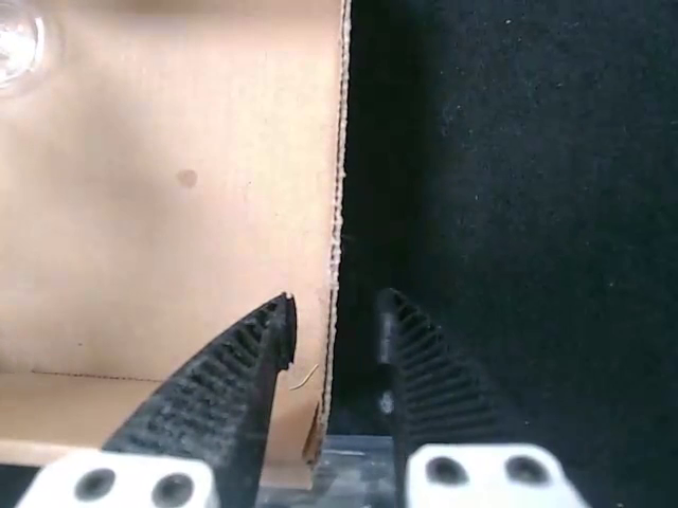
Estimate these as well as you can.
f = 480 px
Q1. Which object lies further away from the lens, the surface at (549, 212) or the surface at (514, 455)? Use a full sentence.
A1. Depth comparison of the surface at (549, 212) and the surface at (514, 455): the farther is the surface at (549, 212).

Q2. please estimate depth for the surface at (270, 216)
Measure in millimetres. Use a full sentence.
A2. The surface at (270, 216) has a depth from the camera of 162 mm.

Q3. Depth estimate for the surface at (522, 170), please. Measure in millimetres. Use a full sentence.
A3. Looking through the camera, the surface at (522, 170) is about 156 mm away.

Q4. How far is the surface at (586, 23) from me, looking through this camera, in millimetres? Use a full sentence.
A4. The estimated depth of the surface at (586, 23) from the camera is 156 mm.

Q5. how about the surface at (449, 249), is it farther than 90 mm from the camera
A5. yes

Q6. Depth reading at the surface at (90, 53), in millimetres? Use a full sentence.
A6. The picture puts the surface at (90, 53) at a depth of 167 mm.

